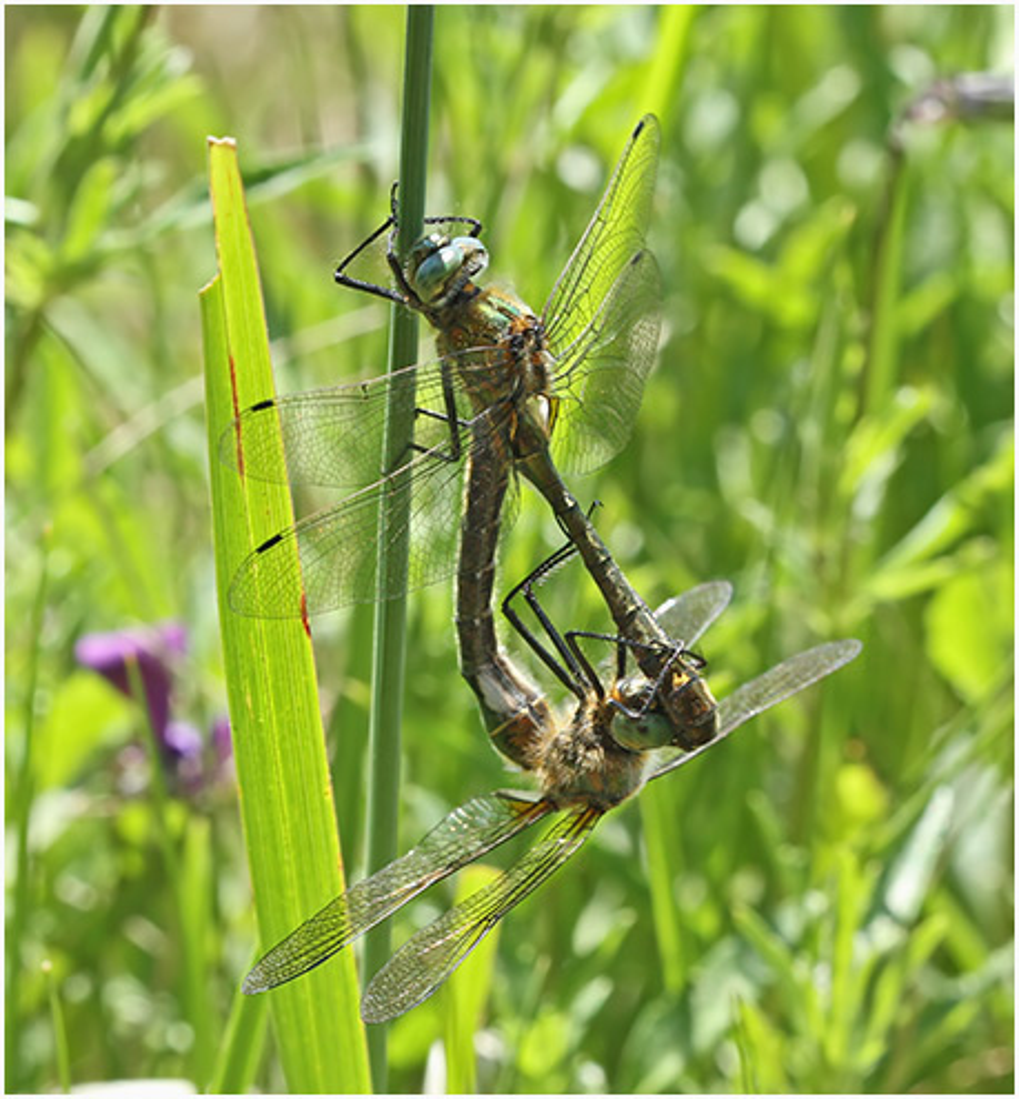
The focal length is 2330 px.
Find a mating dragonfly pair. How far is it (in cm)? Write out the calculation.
Position in the image: (476, 476)
Edges: (416, 1002), (649, 116)
Size in pixels = sqrt((649 - 416)**2 + (1002 - 116)**2) = 916 px
Actual size ~ 8.6 cm
Distance = focal length * actual size / size in pixels = 2330 * 8.6 / 916 = 21.9 cm
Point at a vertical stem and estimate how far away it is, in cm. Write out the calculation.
Position in the image: (391, 511)
Edges: (374, 1080), (427, 5)
Size in pixels = sqrt((427 - 374)**2 + (1080 - 5)**2) = 1076 px
Actual size ~ 8.9 cm
Distance = focal length * actual size / size in pixels = 2330 * 8.9 / 1076 = 19.3 cm
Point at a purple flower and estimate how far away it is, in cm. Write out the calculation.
Position in the image: (158, 696)
Edges: (116, 631), (212, 775)
Size in pixels = sqrt((212 - 116)**2 + (775 - 631)**2) = 173 px
Actual size ~ 2.0 cm
Distance = focal length * actual size / size in pixels = 2330 * 2.0 / 173 = 26.9 cm
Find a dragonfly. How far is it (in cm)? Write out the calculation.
Position in the image: (562, 795)
Edges: (247, 991), (851, 640)
Size in pixels = sqrt((851 - 247)**2 + (991 - 640)**2) = 699 px
Actual size ~ 6.4 cm
Distance = focal length * actual size / size in pixels = 2330 * 6.4 / 699 = 21.3 cm
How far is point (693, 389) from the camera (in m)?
0.327
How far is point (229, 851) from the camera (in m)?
0.290
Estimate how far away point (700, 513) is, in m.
0.306
